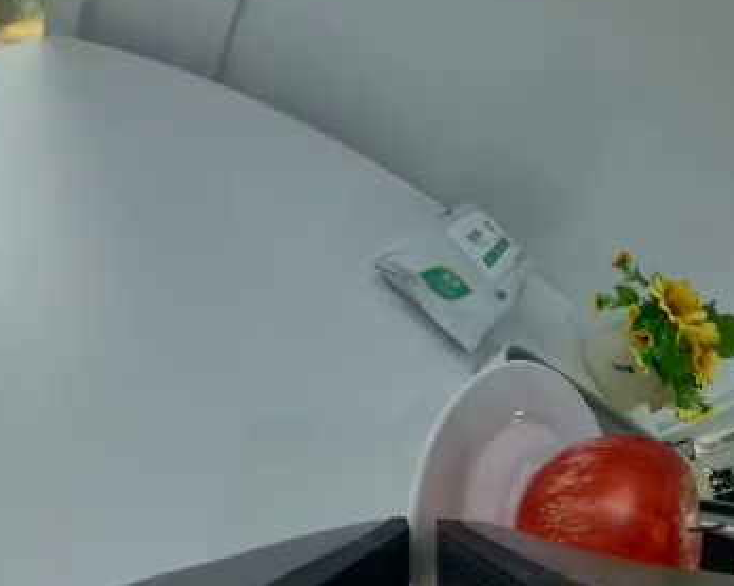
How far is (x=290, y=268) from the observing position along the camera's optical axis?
0.777ft

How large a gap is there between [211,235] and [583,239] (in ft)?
1.984

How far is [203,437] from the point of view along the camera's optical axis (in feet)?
0.455

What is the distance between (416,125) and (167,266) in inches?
16.85

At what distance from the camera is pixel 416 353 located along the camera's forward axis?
235 millimetres

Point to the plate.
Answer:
[492, 447]

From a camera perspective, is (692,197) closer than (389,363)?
No

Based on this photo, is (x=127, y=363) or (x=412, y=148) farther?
(x=412, y=148)

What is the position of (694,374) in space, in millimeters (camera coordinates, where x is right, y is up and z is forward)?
(355, -68, 232)

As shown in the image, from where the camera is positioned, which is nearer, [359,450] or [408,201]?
[359,450]

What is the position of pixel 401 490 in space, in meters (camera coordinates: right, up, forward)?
(0.018, -0.113, 0.159)

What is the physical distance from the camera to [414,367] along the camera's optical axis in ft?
0.738

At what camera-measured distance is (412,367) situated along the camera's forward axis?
0.734 feet

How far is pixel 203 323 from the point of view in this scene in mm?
180

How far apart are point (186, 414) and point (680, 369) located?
0.448 m

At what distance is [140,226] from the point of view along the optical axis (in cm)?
20.4

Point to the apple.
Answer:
(608,496)

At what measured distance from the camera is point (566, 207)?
20.25 inches

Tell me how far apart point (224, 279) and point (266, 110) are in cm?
30.1
